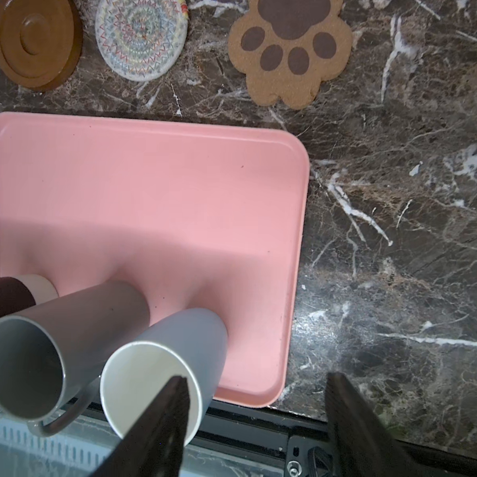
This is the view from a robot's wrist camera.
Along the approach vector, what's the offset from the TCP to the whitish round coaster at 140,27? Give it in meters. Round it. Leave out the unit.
0.28
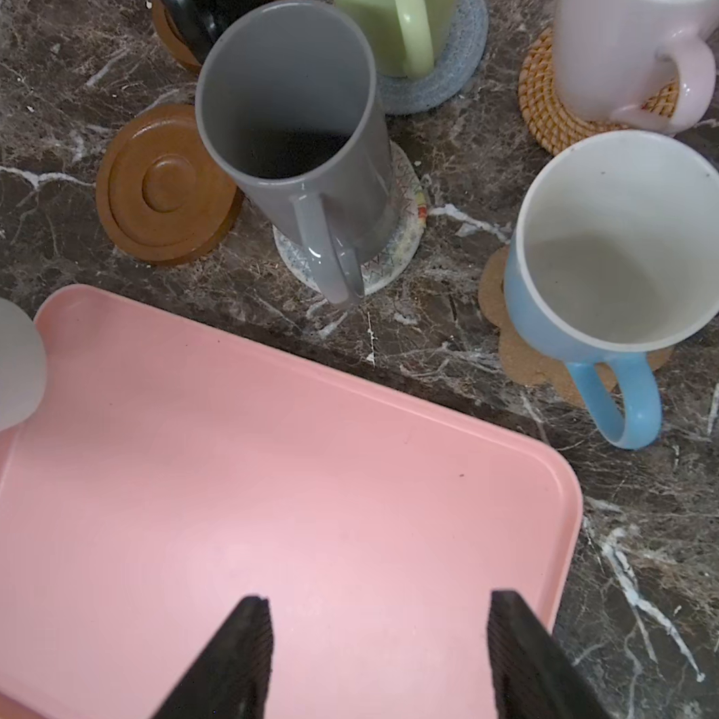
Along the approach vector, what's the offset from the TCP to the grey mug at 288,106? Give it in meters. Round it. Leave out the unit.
0.22
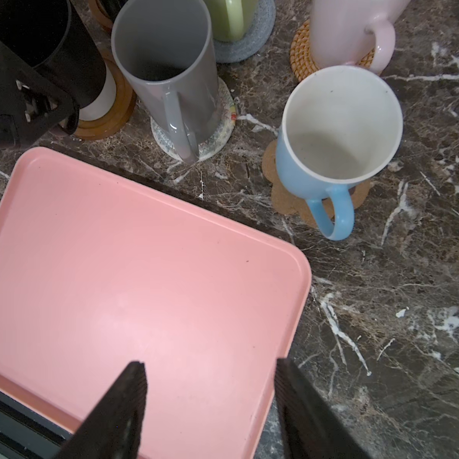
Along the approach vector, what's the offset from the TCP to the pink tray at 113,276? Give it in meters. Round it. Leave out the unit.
0.19
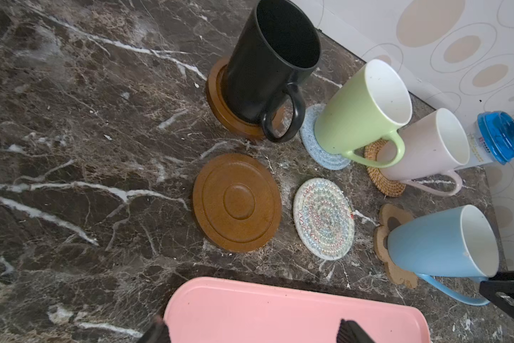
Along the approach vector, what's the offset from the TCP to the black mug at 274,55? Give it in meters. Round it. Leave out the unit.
0.19
